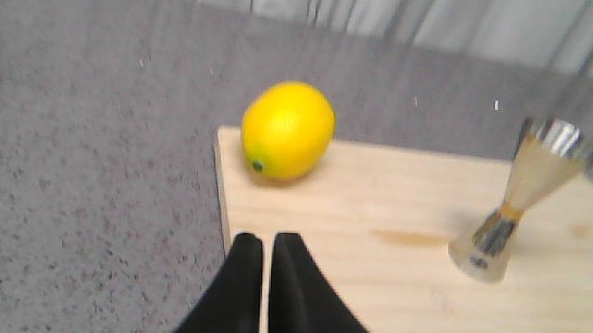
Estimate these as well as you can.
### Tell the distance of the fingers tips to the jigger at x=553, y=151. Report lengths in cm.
I'd put it at 26.4 centimeters.

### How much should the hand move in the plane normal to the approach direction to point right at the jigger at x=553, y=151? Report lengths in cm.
You'd move 17.1 centimeters right and 5.9 centimeters down.

